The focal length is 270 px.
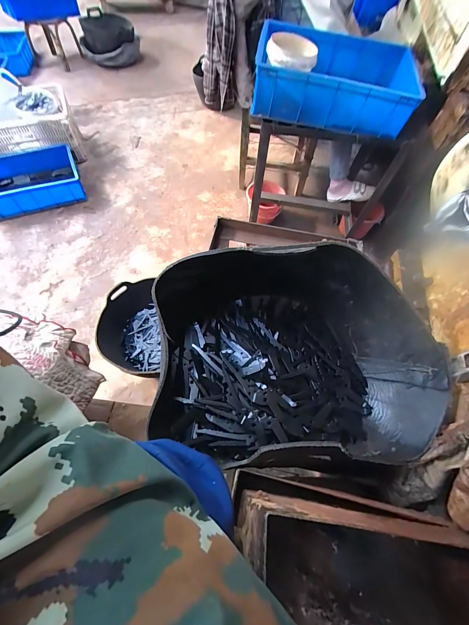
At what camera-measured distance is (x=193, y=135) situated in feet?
7.04

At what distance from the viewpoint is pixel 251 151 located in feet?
6.79

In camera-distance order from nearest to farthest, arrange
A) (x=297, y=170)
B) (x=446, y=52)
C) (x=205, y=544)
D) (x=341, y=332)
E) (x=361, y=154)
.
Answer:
(x=205, y=544) → (x=446, y=52) → (x=341, y=332) → (x=361, y=154) → (x=297, y=170)

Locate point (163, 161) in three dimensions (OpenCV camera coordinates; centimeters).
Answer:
(-49.6, -105.7, 192.2)

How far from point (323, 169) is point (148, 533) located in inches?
86.58

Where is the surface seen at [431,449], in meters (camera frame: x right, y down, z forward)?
(0.269, 0.186, 0.374)

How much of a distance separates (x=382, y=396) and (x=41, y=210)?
206.0cm

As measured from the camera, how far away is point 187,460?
0.975ft

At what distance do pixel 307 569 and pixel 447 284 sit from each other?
488 millimetres

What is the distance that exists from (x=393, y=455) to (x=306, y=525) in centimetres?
16.0

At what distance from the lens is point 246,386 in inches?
17.42

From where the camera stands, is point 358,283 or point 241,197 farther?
point 241,197

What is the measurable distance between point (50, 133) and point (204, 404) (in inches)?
85.80

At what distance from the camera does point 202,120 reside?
2146 mm

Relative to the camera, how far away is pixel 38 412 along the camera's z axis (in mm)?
181

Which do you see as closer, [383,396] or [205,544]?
[205,544]

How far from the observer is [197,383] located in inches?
18.01

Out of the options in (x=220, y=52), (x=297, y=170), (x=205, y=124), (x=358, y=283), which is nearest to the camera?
(x=358, y=283)

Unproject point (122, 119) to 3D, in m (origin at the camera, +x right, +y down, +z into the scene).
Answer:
(-0.948, -1.628, 2.323)

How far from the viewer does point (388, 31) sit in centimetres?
114.3

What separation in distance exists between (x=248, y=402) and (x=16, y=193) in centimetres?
190.4

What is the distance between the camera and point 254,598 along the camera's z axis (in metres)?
0.16
